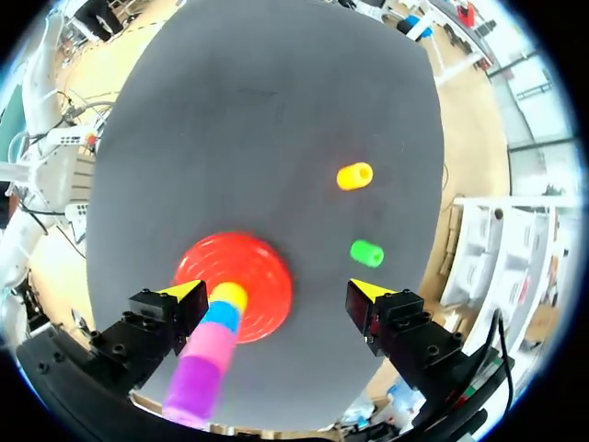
The camera's distance to the green cylinder at (367, 252) comes out to 9 in.
